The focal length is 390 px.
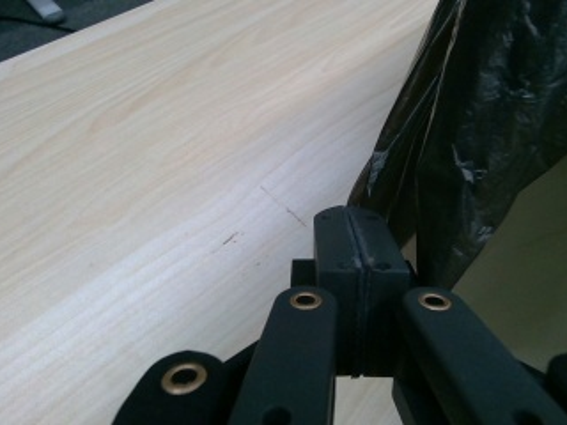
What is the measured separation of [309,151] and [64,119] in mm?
190

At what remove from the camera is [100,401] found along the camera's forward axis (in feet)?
0.686

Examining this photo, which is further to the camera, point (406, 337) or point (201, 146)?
point (201, 146)

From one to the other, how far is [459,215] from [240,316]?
0.552ft

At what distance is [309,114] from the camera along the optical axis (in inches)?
12.42

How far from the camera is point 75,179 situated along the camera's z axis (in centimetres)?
28.0

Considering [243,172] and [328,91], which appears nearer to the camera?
[243,172]

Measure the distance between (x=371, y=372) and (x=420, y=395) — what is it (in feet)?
0.056

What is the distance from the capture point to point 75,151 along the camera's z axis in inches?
11.52

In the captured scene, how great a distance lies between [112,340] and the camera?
225mm

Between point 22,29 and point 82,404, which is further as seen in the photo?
point 22,29

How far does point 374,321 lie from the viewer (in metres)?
0.081

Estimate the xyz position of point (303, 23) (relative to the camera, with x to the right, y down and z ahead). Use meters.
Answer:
(0.021, -0.186, 0.377)

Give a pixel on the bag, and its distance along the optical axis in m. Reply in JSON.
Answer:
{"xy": [511, 114], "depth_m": 0.083}

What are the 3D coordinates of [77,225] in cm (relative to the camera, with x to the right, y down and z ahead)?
(-13.5, 0.9, 26.1)

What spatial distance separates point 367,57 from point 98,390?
1.083ft

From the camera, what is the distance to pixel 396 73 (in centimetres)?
34.3

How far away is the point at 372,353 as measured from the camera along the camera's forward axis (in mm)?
82
